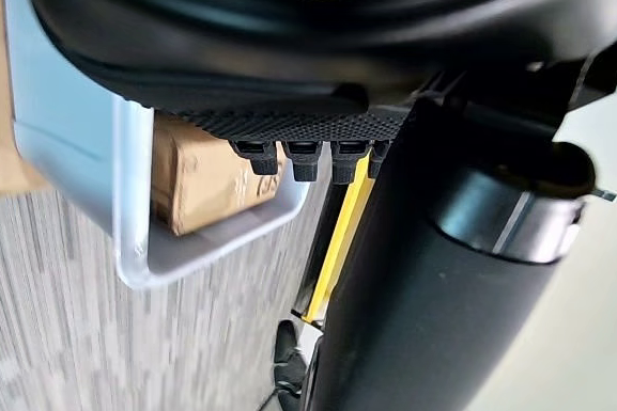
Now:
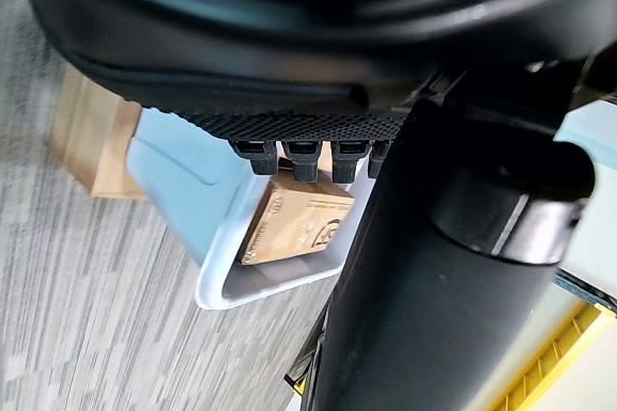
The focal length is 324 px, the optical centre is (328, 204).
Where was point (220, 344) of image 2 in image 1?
[216, 298]
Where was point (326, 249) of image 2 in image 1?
[277, 196]
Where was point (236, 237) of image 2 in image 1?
[141, 210]
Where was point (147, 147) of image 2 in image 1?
[31, 130]
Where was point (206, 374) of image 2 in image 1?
[211, 326]
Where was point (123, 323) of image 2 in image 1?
[105, 305]
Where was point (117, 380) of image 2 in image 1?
[120, 354]
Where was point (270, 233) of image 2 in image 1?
[195, 194]
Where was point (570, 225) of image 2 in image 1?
on the gripper
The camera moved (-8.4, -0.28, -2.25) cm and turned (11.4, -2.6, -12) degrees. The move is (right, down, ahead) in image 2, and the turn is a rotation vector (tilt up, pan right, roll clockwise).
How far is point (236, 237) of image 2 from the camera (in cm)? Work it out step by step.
Same point in image 1: (141, 210)
Lens distortion: small
Corrected for the turn = (141, 210) rotated by (-11.4, 2.6, 12) degrees = (154, 237)
Shift in x = 154 - 236 = -82 px
Pixels from centre = 154 - 328 = -174 px
Depth = (focal length * move right - pixels from centre * move ahead) / shift = (324 * (-8.4) - (-174) * (-2.25)) / (-82) = (-2721.6 - 391.5) / (-82) = -3113.1 / (-82) = 38.0 cm
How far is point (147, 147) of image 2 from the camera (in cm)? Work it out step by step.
Same point in image 1: (31, 130)
Lens distortion: small
Corrected for the turn = (31, 130) rotated by (-11.4, 2.6, 12) degrees = (82, 143)
Shift in x = 82 - 147 = -65 px
Pixels from centre = 82 - 328 = -246 px
Depth = (focal length * move right - pixels from centre * move ahead) / shift = (324 * (-8.4) - (-246) * (-2.25)) / (-65) = (-2721.6 - 553.5) / (-65) = -3275.1 / (-65) = 50.4 cm
